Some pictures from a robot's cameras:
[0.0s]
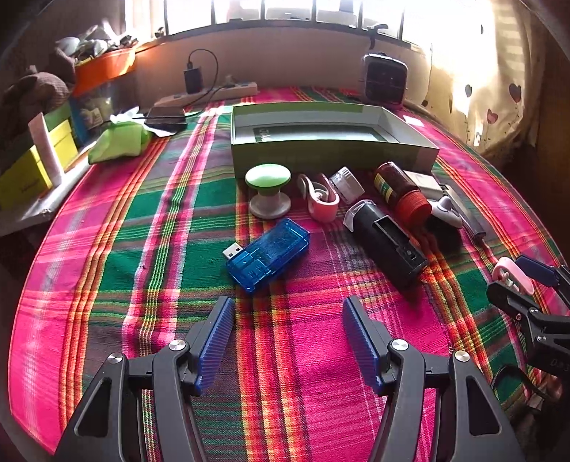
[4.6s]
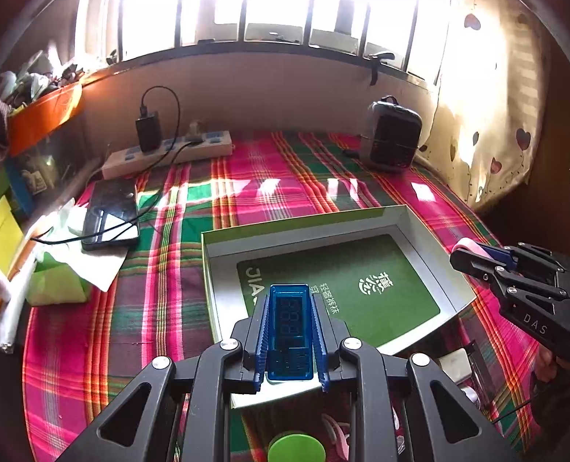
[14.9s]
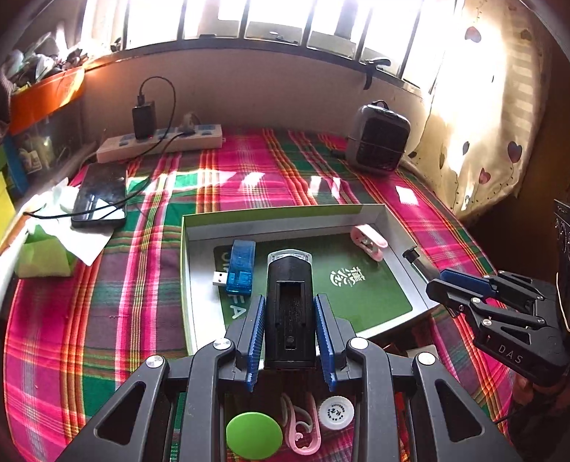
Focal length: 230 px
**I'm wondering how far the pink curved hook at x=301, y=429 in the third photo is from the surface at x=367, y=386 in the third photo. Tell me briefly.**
It comes to 102 mm.

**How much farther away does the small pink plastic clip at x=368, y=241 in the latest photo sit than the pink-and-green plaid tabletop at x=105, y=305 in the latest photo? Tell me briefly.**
Approximately 100 mm.

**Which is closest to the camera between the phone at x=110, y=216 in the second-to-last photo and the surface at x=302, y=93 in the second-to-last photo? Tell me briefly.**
The phone at x=110, y=216 in the second-to-last photo, I think.

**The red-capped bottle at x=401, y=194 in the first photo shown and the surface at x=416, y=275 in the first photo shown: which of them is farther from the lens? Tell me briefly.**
That's the red-capped bottle at x=401, y=194 in the first photo shown.

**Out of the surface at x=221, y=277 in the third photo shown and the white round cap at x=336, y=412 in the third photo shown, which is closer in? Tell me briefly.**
The white round cap at x=336, y=412 in the third photo shown, it seems.

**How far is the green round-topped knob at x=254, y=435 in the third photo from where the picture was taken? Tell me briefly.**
The depth is 89 mm.

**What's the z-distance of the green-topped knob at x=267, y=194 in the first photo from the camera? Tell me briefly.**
Somewhere near 165 mm.

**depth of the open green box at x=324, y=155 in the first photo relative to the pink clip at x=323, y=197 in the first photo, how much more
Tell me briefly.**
The open green box at x=324, y=155 in the first photo is farther by 29 mm.

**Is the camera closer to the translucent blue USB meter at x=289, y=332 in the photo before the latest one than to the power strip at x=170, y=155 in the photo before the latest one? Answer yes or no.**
yes

